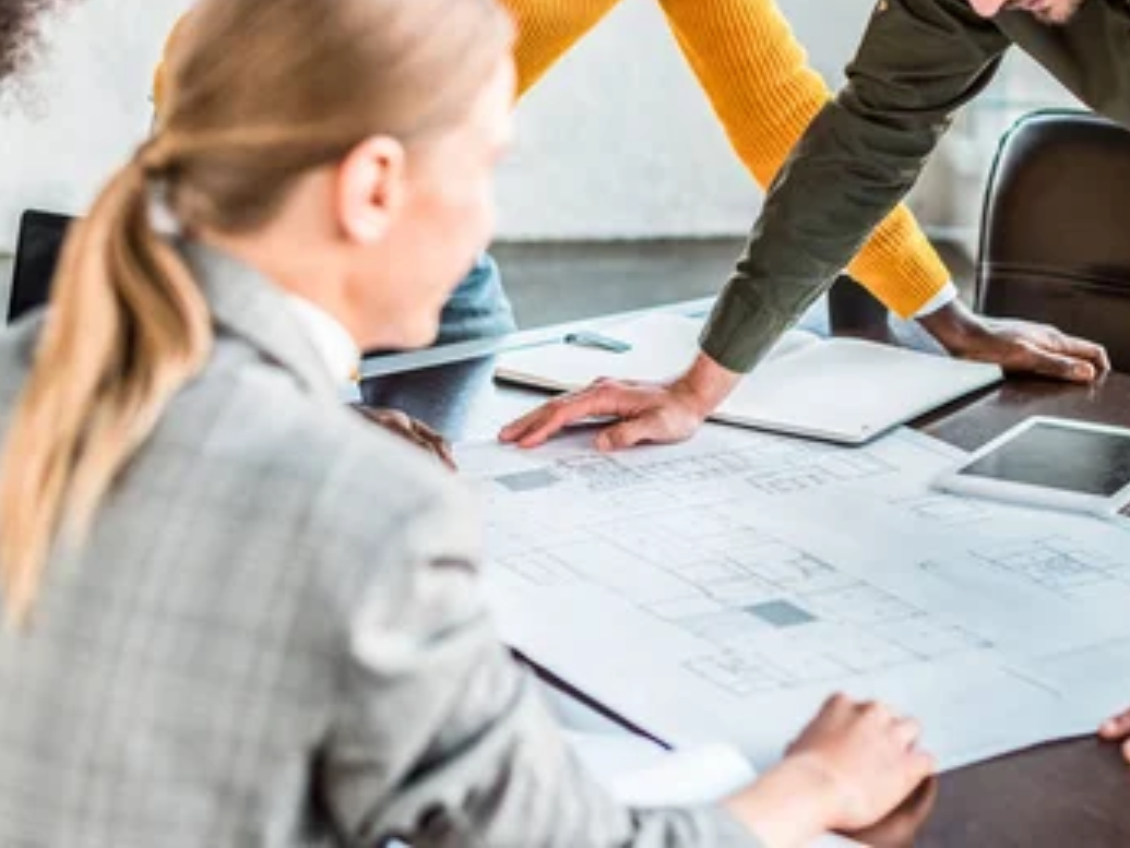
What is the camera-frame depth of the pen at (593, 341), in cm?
229.3
